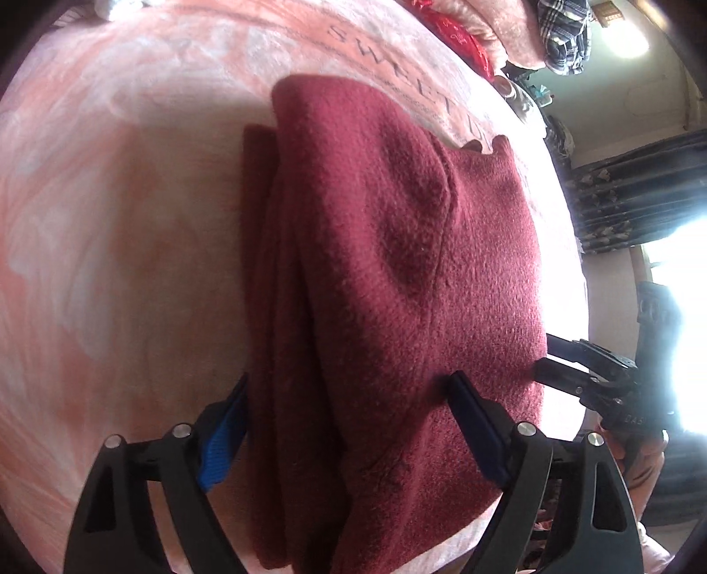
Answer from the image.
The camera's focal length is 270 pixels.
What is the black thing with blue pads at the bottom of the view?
A two-jawed gripper
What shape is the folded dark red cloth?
It is roughly a long rectangle with soft, uneven edges.
How much distance separates the camera from point x=221, y=290? Roughly is fine.
About 4in.
What's the camera depth reading for point x=456, y=282? Roughly is fine.
I'd say 5in.
Which is closer to where the photo was taken from, the spot located at x=398, y=274 or point x=506, y=458?
It looks like point x=506, y=458 is nearer.
Could you tell me how far apart point x=221, y=290 and the spot located at x=398, y=274 really are? Roughly is fine.
~3in
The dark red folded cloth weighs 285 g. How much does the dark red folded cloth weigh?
285 g
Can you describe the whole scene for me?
A piece of dark red fabric lies folded on a pink and white patterned bed-like surface, with a black gripper reaching toward it. Another black device is held up by a hand on the right, near a bright window with dark curtains. More cloth items are piled at the top of the view.
